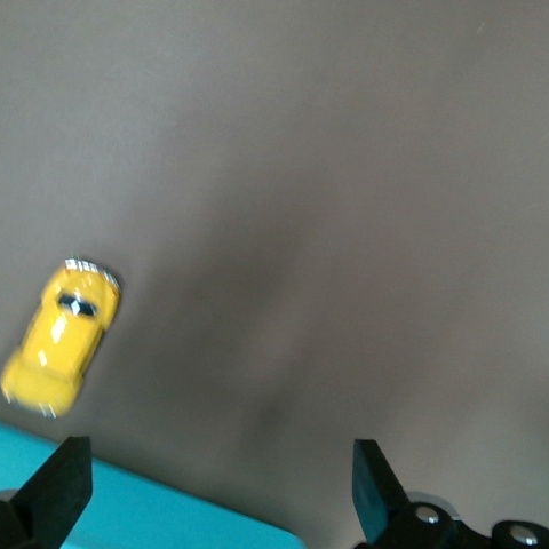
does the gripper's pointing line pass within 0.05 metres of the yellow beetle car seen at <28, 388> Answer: No.
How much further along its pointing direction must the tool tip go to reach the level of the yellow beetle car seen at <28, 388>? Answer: 11.9 centimetres.
